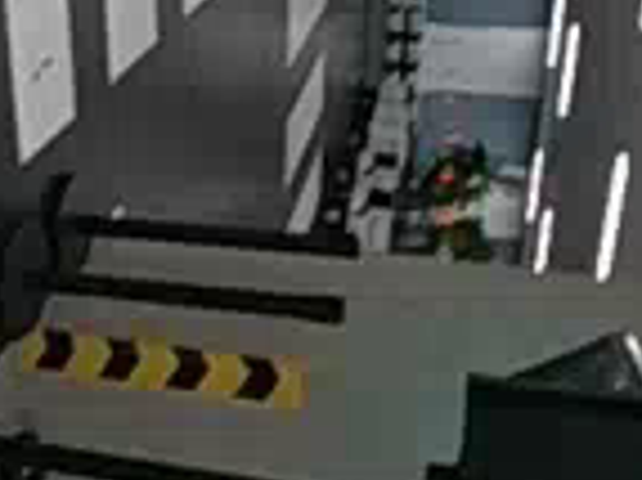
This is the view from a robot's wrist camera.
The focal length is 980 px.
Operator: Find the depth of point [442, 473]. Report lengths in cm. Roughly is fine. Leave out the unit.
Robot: 178
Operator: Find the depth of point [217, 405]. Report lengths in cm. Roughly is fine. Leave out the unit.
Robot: 263
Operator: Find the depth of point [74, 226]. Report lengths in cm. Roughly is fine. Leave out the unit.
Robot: 289
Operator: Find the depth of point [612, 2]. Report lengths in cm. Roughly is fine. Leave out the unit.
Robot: 1010
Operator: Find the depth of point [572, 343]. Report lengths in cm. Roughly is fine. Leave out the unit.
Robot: 279
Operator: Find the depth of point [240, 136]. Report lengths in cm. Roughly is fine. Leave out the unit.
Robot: 549
